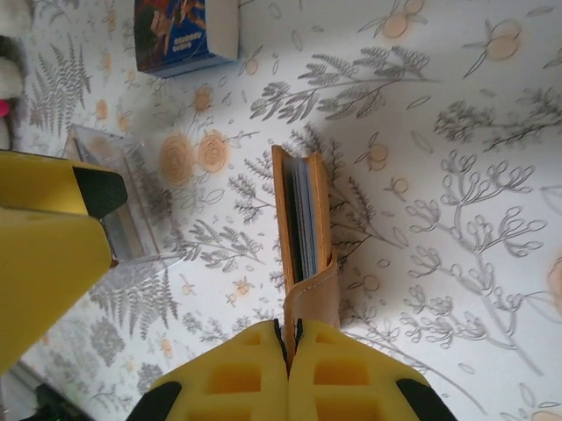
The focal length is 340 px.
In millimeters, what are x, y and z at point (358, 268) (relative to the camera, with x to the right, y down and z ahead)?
(41, 32, 189)

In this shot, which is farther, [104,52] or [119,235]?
[104,52]

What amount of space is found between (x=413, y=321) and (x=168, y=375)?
0.144 metres

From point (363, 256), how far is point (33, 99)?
43.4 centimetres

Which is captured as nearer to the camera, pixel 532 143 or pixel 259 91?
pixel 532 143

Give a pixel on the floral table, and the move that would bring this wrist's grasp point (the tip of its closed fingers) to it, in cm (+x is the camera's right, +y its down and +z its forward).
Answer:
(439, 132), offset (7.1, -7.2, 6.4)

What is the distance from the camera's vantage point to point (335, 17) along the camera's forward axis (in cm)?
17.9

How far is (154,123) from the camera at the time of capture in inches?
10.89

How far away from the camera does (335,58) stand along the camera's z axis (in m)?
0.182

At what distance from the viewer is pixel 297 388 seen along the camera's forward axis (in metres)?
0.061

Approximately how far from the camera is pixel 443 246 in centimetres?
16.2

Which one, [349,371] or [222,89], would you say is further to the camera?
[222,89]

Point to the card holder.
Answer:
(303, 210)

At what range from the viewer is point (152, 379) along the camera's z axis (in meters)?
0.328

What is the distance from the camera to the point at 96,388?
40.4 cm

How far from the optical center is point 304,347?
7.5cm

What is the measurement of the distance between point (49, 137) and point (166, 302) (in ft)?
0.834

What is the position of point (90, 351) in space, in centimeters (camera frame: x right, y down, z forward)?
(-22.9, 16.7, 40.1)
